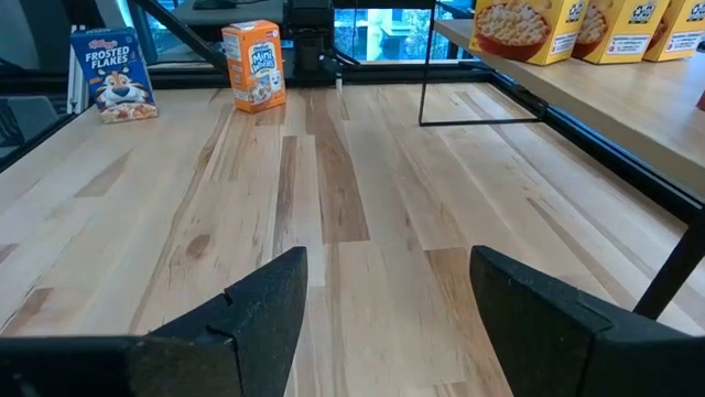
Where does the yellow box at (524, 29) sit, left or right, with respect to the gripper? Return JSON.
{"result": "right"}
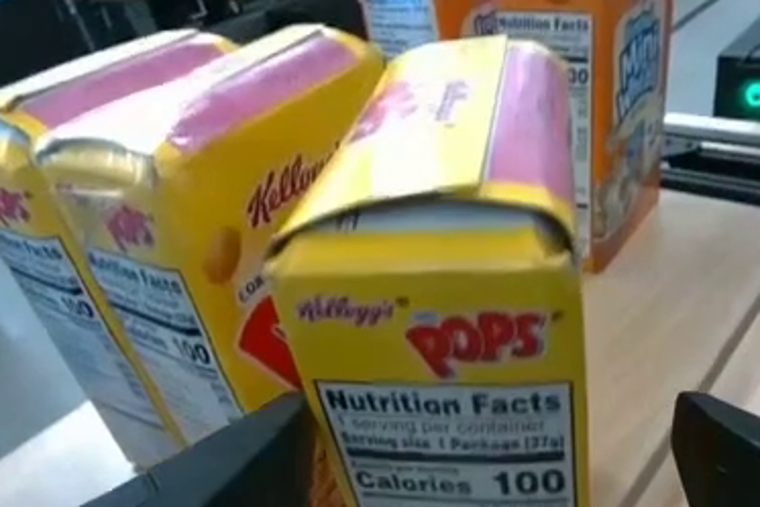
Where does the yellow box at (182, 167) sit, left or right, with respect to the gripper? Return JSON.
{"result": "left"}
